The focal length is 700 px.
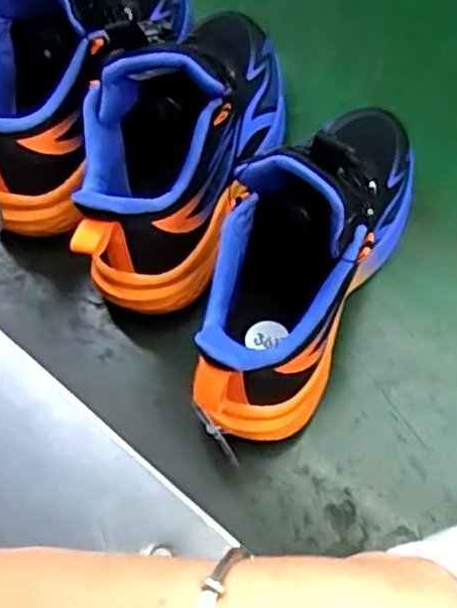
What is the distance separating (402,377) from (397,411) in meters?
0.023

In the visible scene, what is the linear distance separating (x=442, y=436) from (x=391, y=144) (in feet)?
0.634

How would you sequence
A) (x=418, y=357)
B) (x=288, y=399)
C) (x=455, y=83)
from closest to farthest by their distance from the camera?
(x=288, y=399) < (x=418, y=357) < (x=455, y=83)

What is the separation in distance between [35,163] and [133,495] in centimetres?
22.8

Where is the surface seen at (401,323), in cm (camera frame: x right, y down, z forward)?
(11.5, 1.3, 45.8)

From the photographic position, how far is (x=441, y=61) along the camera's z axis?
52.6cm

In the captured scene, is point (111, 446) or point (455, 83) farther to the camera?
point (455, 83)

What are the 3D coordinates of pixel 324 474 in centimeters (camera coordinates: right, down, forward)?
(5.9, 10.5, 42.2)

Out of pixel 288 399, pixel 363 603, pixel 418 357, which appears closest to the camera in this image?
pixel 363 603

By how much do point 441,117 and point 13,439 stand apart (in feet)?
1.211

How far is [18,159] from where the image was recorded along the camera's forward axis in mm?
473

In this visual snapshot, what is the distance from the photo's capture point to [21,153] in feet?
1.538

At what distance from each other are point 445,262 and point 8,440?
0.304m

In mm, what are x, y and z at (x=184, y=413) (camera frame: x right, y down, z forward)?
(-27, 70, 445)

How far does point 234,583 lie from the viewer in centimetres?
25.0

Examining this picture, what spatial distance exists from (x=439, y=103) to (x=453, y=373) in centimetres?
20.9

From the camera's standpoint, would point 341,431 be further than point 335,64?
No

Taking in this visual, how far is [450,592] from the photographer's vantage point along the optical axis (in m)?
0.252

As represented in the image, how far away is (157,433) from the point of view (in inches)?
17.40

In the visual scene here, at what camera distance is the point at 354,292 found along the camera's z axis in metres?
0.471

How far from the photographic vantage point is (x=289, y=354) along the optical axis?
1.202ft

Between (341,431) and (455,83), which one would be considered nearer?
(341,431)

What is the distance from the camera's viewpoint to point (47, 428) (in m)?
0.426
